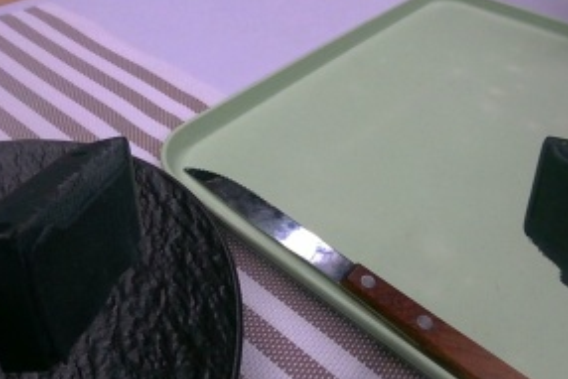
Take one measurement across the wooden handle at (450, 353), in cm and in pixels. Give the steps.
Actual size ≈ 1.4 cm
Edges: (442, 366), (462, 336)
Size in the image = √((462 − 442)² + (366 − 336)²) = 36 px
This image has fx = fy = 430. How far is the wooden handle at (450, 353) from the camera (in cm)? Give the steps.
Distance = focal length × actual size / size in the image = 430 × 1.4 / 36 = 16.7 cm
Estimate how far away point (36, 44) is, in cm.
32.9
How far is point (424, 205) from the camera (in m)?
0.232
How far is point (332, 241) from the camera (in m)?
0.210
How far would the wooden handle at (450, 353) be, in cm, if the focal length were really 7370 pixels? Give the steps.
Distance = focal length × actual size / size in the image = 7370 × 1.4 / 36 = 286.6 cm
